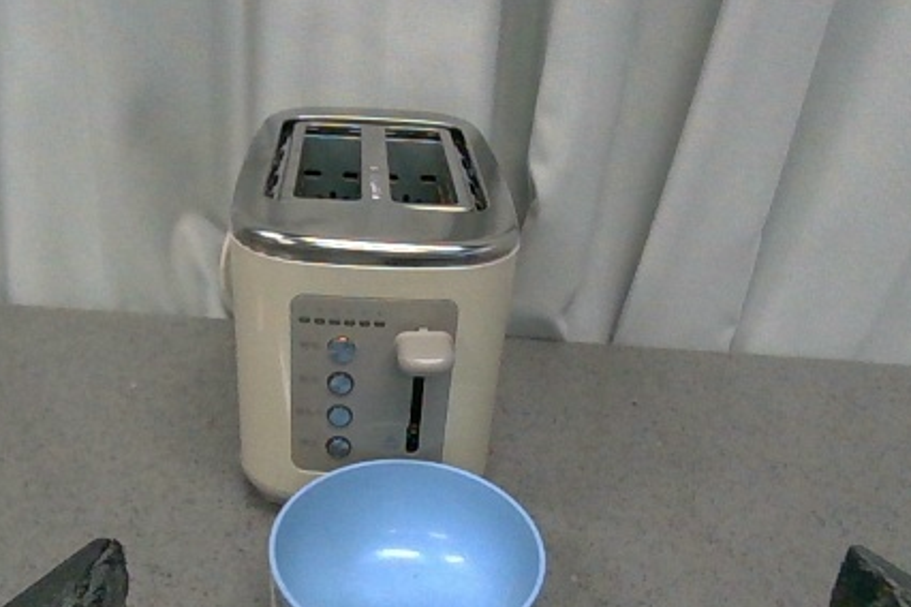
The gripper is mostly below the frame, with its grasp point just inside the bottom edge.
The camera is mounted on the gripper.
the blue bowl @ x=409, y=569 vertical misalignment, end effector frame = 9.6 inches down
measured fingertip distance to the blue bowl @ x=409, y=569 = 15.0 inches
